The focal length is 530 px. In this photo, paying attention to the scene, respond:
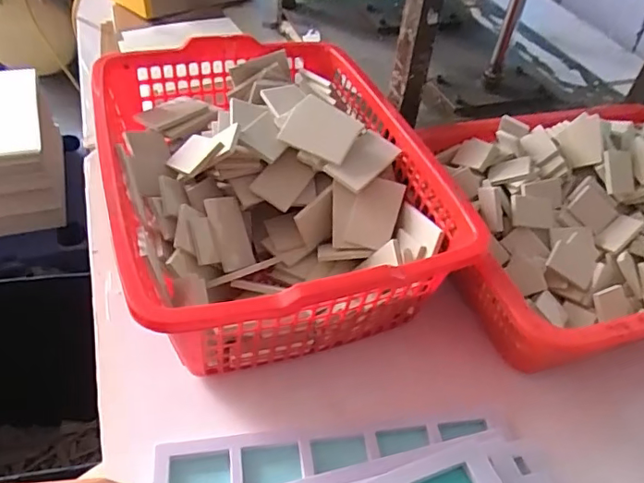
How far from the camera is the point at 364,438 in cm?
51.8

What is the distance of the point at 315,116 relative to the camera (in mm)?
661

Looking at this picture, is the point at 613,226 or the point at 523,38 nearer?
the point at 613,226

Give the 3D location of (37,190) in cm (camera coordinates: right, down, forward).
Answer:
(-77.6, -13.8, 144.5)

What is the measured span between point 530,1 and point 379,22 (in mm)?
554

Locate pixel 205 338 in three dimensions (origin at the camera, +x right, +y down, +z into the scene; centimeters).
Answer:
(-10.8, 9.0, 49.0)

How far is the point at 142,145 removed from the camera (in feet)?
2.32

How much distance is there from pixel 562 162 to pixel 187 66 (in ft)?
1.71

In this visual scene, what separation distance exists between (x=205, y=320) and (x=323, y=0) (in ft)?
2.93

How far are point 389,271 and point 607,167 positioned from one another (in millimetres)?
353

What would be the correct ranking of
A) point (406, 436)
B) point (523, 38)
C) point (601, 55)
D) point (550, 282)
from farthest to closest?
point (601, 55) > point (523, 38) > point (550, 282) > point (406, 436)

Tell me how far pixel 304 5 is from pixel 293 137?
0.59 meters

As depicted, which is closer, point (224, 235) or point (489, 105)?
point (224, 235)

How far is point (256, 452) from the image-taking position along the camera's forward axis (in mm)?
508

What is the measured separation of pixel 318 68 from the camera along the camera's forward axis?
785mm

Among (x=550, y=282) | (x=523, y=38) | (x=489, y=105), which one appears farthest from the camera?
(x=523, y=38)

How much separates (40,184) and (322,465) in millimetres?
1293

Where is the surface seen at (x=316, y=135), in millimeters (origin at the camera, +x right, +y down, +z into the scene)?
(-7, -133, 660)

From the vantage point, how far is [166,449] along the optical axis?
0.49m

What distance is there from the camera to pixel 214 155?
0.62 metres

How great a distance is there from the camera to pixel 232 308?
43.8 cm

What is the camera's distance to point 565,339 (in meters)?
0.49

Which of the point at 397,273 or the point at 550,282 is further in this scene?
the point at 550,282
